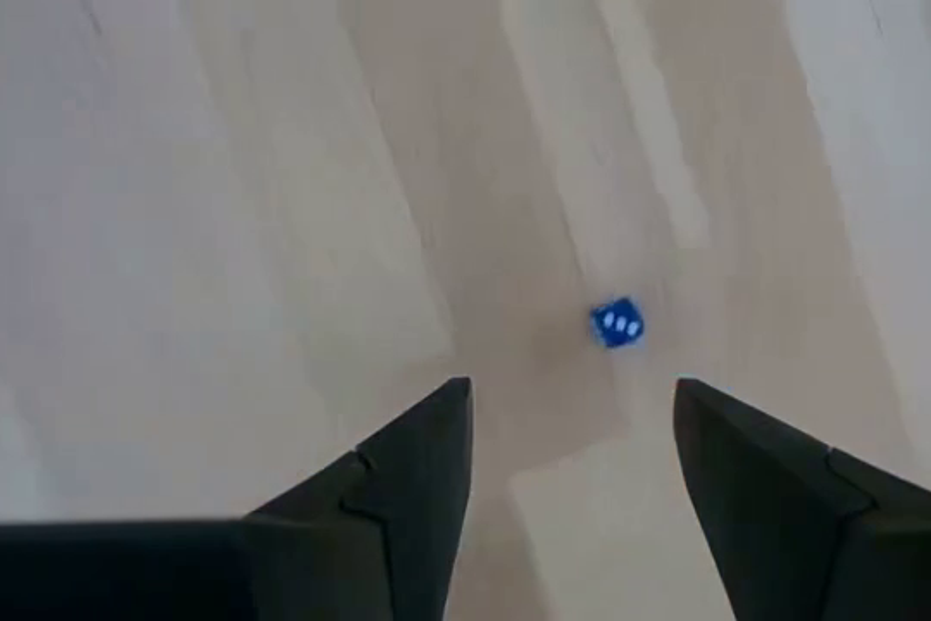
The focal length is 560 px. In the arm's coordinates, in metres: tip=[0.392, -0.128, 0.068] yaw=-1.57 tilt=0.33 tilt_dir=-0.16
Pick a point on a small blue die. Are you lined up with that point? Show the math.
Small blue die: at (618, 318)
Going straight down, the gripper lands at: (546, 356)
Error right in the image ≈ 0.023 m
Error up in the image ≈ 0.013 m
Image right, in the arm's axes = (cos(yaw), sin(yaw)) = (cos(-1.57), sin(-1.57)) = (0.001, -1.000)
Image up, in the arm's axes = (-sin(yaw), cos(yaw)) = (1.000, 0.001)
Move = error right × image right + error up × image up = 0.023 × (0.001, -1.000) + 0.013 × (1.000, 0.001) = (0.013, -0.023) m
Goal = tip + move = (0.392, -0.128) + (0.013, -0.023) = (0.405, -0.151) m
Distance to move = √(0.013² + (-0.023)²) = 0.026 m
Lined up (within 0.02 m)? 0.026 ≥ 0.02, so no
